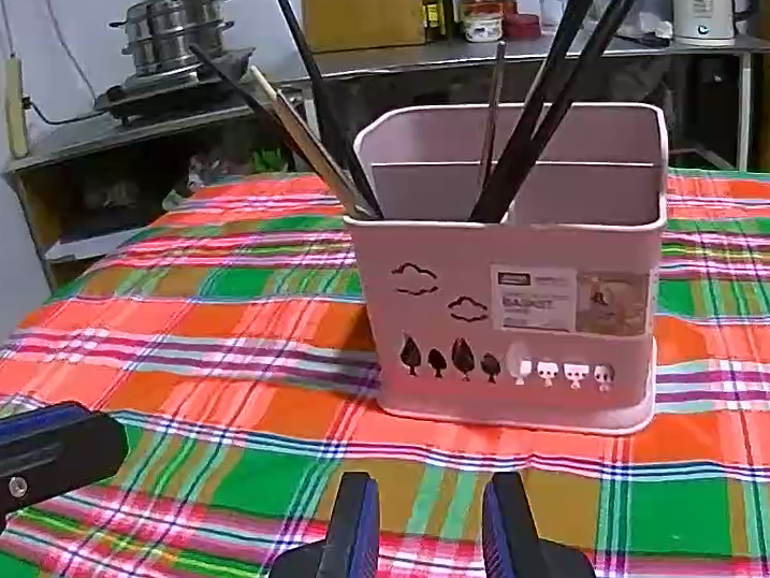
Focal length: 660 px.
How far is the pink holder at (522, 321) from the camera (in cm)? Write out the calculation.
Actual size: about 13.8 cm
Edges: (355, 252), (657, 270)
Apparent size = sqrt((657 - 355)^2 + (270 - 252)^2) = 303 px
Distance from the camera = focal length * actual size / apparent size = 660 * 13.8 / 303 = 30.1 cm
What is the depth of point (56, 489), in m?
0.150
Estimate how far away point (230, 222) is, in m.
0.612
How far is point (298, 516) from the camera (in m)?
0.292
